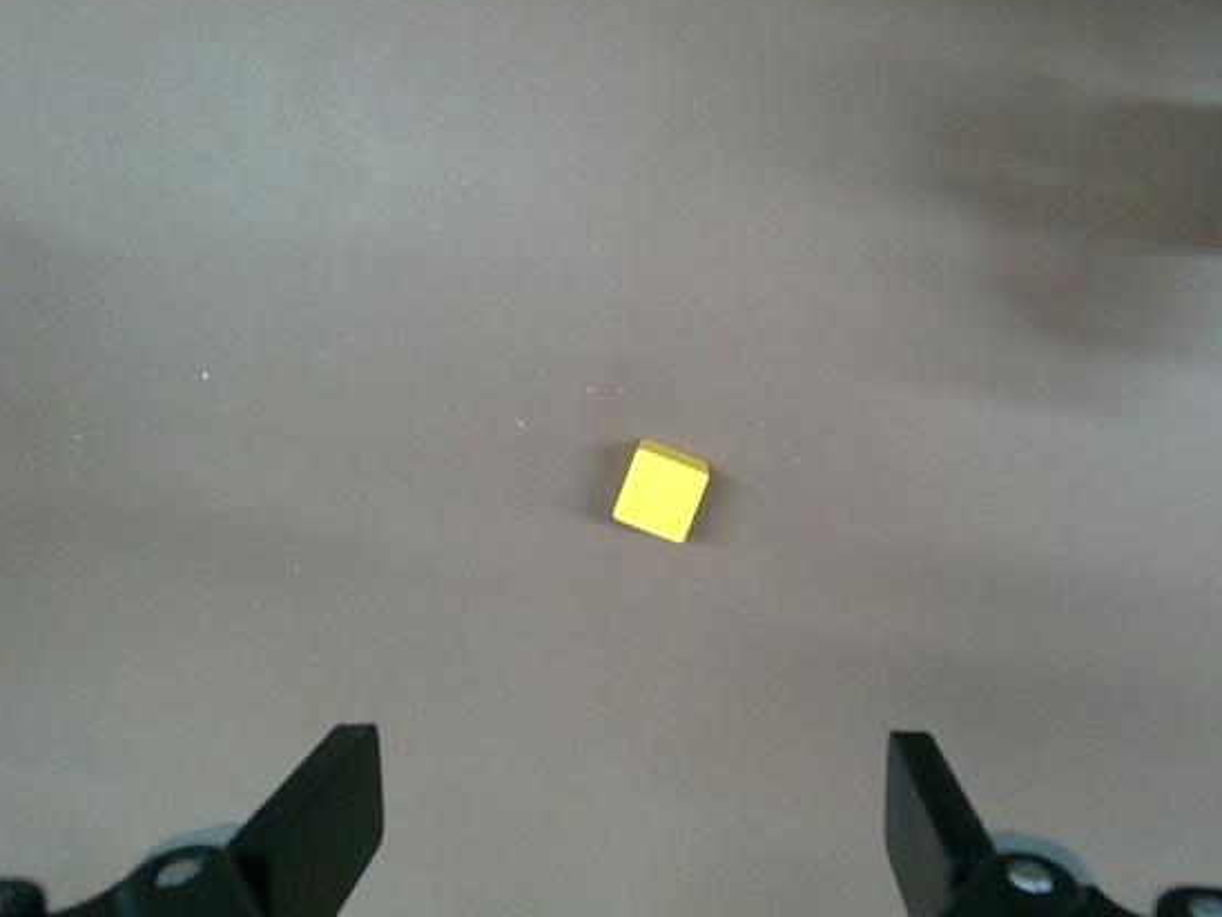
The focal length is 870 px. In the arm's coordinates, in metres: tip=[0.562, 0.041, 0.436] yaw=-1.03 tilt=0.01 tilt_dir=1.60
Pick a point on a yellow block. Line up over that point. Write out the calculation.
Yellow block: pixel (665, 480)
Going straight down, the gripper lands at: (680, 463)
Offset right in the image ≈ -0.010 m
Offset up in the image ≈ -0.010 m
Image right, in the arm's axes = (cos(yaw), sin(yaw)) = (cos(-1.03), sin(-1.03)) = (0.515, -0.857)
Image up, in the arm's axes = (-sin(yaw), cos(yaw)) = (0.857, 0.515)
Move = offset right · image right + offset up · image up = -0.010 · (0.515, -0.857) + (-0.010) · (0.857, 0.515) = (-0.014, 0.003) m
New position = tip + move = (0.562, 0.041) + (-0.014, 0.003) = (0.548, 0.044) m
Length of the move = √((-0.014)² + 0.003²) = 0.014 m
Lined up to begin with (within 0.02 m)? 0.014 < 0.02, so yes
